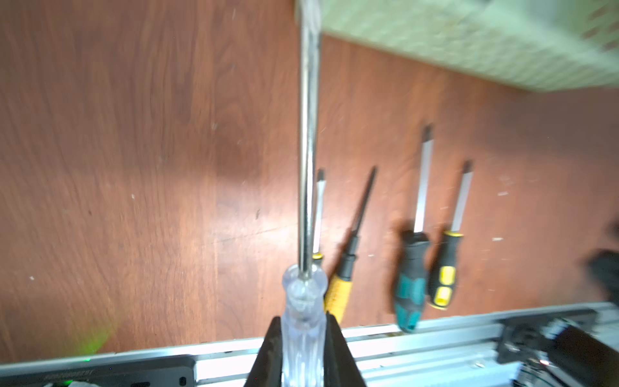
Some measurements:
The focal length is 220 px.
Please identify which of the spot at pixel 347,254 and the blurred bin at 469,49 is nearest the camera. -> The blurred bin at 469,49
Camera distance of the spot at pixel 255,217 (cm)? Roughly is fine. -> 20 cm
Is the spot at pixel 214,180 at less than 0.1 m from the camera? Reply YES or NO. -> NO
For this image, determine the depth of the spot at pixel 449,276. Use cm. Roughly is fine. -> 24 cm
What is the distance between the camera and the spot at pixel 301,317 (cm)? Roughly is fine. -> 8 cm
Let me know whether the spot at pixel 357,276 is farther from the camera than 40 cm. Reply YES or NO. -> NO
